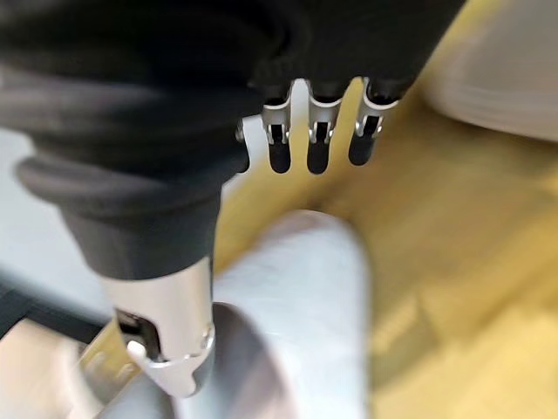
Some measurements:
Question: Between point (71, 322) and point (139, 343), which is at greater depth?
Answer: point (71, 322)

Question: So which is further, point (540, 377) or point (523, 90)?
Answer: point (523, 90)

Question: Point (546, 303) or point (89, 112): which one is farther away from the camera?
Answer: point (546, 303)

